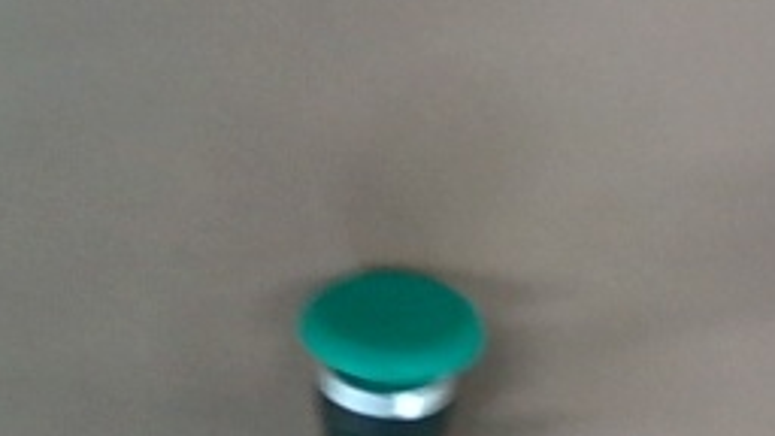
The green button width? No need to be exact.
Best guess: 38 mm.

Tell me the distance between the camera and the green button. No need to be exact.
The green button sits about 244 mm away.

